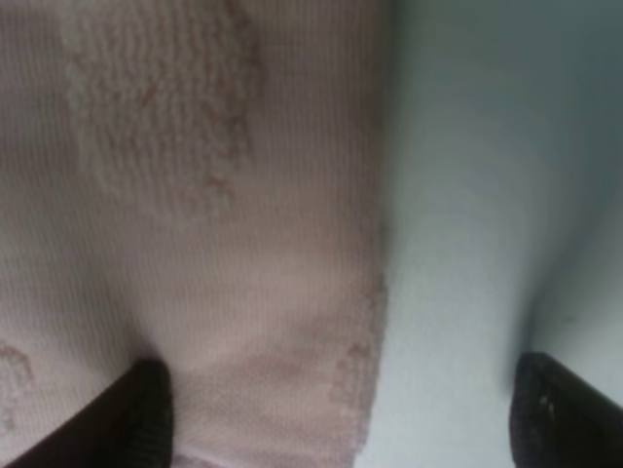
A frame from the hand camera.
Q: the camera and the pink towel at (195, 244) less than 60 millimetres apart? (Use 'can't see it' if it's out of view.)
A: no
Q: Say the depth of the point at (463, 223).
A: about 103 millimetres
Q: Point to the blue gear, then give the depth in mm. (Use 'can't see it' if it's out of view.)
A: can't see it
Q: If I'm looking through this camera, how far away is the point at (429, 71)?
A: about 92 millimetres
